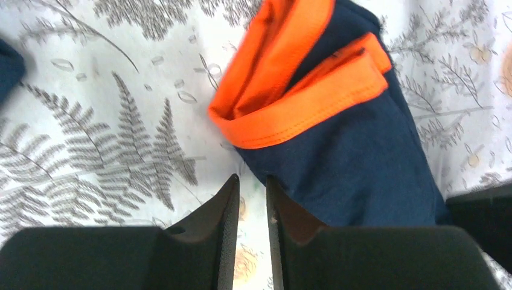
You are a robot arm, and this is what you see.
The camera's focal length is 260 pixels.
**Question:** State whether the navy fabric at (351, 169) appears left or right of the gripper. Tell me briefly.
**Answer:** Relative to my fingers, the navy fabric at (351, 169) is on my right.

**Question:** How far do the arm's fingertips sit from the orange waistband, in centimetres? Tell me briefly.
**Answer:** The straight-line distance between the gripper tips and the orange waistband is 4.1 cm.

